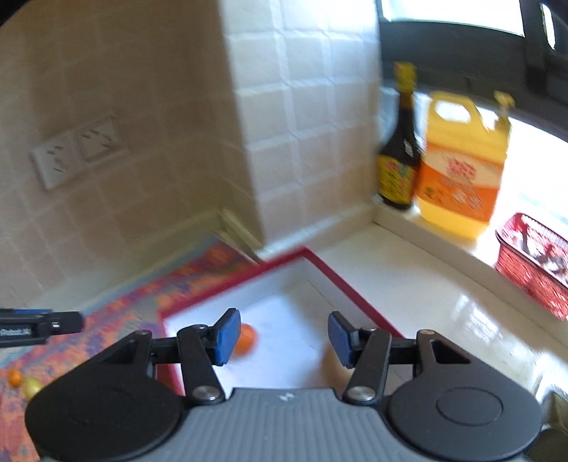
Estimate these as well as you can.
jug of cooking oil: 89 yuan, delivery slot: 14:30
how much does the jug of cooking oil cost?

89 yuan

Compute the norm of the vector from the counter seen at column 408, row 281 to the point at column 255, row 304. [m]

about 0.241 m

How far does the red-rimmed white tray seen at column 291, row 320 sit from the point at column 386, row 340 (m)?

about 0.280 m

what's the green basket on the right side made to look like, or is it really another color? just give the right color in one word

red

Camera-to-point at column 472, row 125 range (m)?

about 0.282 m

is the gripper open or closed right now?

the gripper is open, with its two fingers apart.

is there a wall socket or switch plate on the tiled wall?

yes, there are plates on the tiles at the left.

